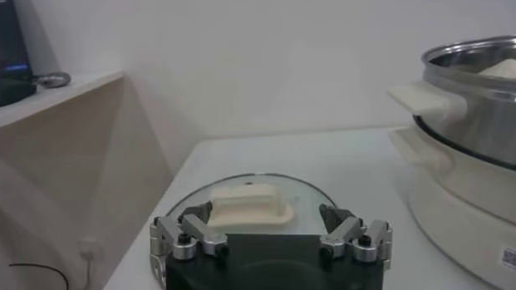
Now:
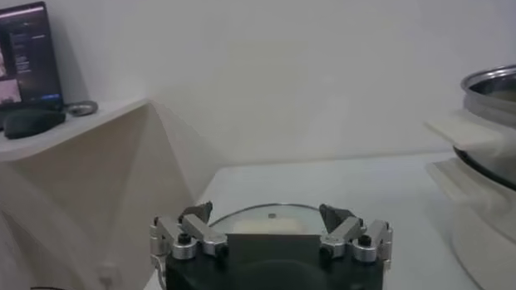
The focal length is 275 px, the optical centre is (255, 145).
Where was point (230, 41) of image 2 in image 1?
[207, 12]
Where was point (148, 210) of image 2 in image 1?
[127, 185]
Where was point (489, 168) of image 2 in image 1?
[437, 130]
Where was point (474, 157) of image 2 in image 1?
[426, 121]
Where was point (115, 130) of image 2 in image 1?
[90, 104]
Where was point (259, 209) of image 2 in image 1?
[236, 179]
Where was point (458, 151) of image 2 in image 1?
[415, 117]
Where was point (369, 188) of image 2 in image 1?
[340, 158]
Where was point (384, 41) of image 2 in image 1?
[358, 16]
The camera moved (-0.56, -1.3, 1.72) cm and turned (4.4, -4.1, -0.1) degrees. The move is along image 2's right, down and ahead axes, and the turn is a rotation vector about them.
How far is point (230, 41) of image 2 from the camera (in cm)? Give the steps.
Match in image 1: (207, 12)
Lens distortion: small
With the camera's turn undone = (207, 12) rotated by (-4.4, 4.1, 0.1) degrees = (229, 38)
Disparity in y = 38 - 41 = -3 px, too small to triangulate
Depth ≈ 62.0 cm
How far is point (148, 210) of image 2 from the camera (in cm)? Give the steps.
Match in image 1: (127, 185)
Lens distortion: small
With the camera's turn undone = (127, 185) rotated by (-4.4, 4.1, 0.1) degrees = (149, 205)
Disparity in y = 205 - 210 = -5 px, too small to triangulate
Depth ≈ 83.6 cm
